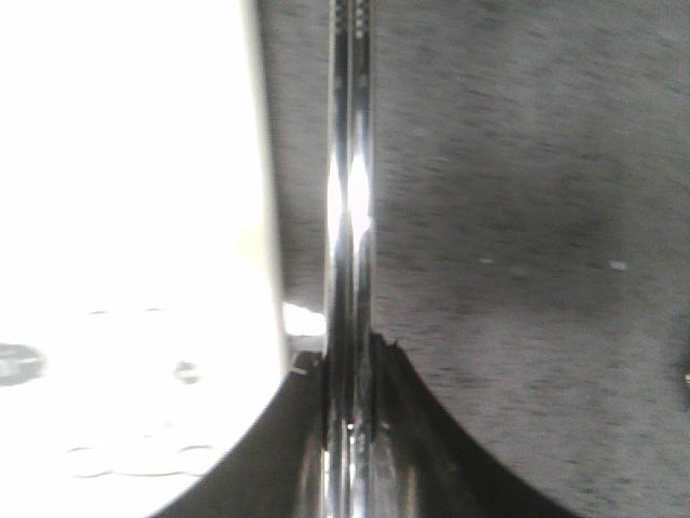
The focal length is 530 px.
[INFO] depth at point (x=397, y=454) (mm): 84
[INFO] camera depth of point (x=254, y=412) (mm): 218
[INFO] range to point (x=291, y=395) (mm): 92
